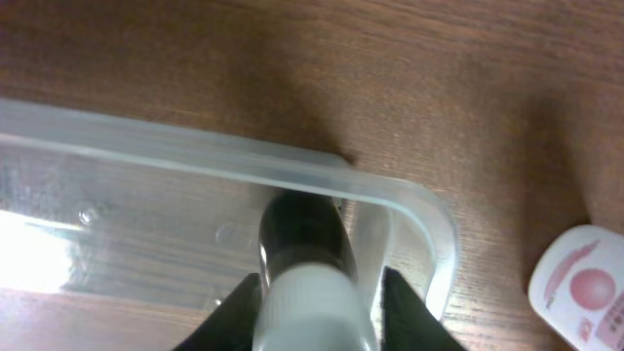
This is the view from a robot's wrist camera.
The side offset from the fingertips to the white cap seen at (315,316) works out to 0.2 centimetres right.
The white cap seen at (315,316) lies at roughly 7.2 centimetres from the camera.
